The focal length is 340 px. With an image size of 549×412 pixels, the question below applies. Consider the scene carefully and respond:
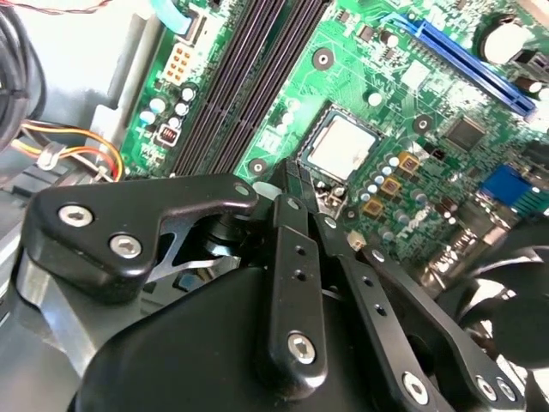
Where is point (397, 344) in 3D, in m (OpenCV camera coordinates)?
(0.028, 0.032, 0.076)

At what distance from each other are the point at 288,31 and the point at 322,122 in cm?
5.4

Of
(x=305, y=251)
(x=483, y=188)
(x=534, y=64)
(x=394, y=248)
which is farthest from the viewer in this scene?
(x=394, y=248)

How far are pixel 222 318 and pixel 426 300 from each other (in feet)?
0.23

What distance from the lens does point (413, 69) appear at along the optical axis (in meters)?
0.19

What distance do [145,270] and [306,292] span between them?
0.04 meters

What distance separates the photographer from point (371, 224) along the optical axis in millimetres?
246

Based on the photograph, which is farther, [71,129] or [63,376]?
[63,376]

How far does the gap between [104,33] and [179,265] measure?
0.510 feet

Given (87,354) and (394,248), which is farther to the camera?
(394,248)

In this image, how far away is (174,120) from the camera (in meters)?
0.19

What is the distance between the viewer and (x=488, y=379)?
8.4cm

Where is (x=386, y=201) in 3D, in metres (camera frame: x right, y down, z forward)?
(0.079, -0.002, 0.236)

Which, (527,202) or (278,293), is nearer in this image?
(278,293)

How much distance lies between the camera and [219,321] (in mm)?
68

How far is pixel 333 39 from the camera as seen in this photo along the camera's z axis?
0.18 metres

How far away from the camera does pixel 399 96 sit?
0.20 m

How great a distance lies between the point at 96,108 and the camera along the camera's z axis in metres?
0.20

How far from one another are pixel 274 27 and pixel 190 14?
0.04m

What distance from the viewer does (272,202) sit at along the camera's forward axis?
4.86 inches

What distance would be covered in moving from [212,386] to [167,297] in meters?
0.25

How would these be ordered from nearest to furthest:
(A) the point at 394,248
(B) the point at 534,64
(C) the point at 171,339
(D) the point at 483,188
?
(C) the point at 171,339 → (B) the point at 534,64 → (D) the point at 483,188 → (A) the point at 394,248

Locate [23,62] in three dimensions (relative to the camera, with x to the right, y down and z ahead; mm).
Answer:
(-112, -64, 151)
